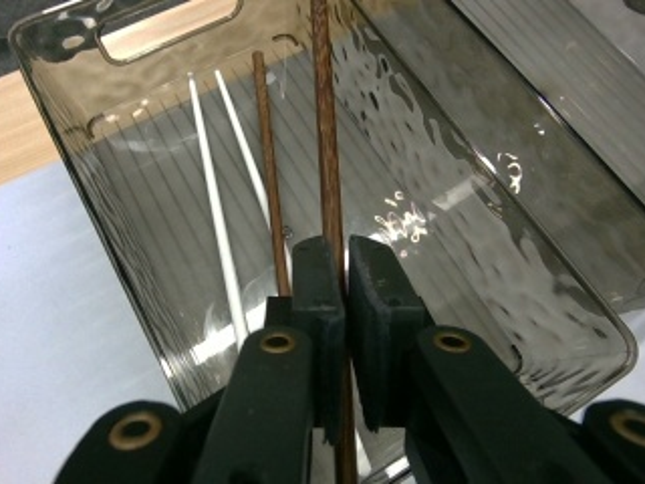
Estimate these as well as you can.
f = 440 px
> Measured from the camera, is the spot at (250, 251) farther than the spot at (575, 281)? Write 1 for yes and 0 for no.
1
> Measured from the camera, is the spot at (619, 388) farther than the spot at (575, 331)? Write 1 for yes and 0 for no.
1
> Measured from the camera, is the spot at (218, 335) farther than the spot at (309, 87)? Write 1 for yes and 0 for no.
0
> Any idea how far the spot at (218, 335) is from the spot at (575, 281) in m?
0.164 meters
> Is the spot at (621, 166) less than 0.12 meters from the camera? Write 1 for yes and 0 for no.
0
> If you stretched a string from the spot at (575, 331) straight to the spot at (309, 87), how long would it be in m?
0.202 meters
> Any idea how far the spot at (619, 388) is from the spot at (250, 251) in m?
0.209 meters
